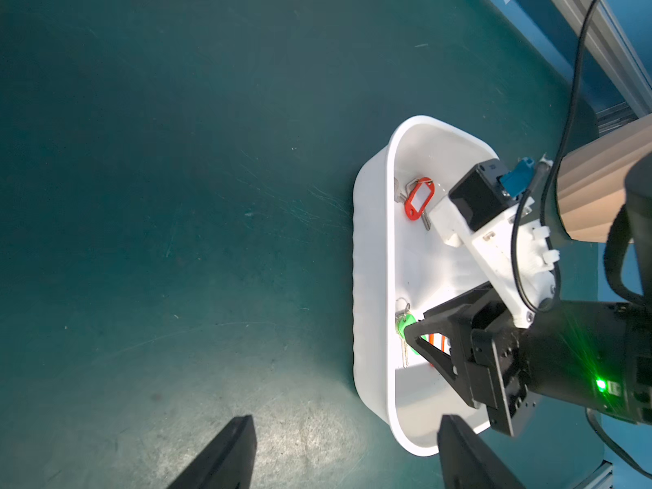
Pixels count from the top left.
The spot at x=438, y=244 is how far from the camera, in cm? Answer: About 29.3 centimeters from the camera.
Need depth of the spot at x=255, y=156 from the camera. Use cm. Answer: It's roughly 21.2 centimeters from the lens.
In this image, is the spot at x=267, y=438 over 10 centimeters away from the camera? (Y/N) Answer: Y
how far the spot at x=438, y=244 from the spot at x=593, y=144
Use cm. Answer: About 37.3 centimeters, straight-line.
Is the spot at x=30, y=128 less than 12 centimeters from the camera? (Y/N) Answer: N
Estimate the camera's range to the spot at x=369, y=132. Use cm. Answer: 26.3 centimeters.
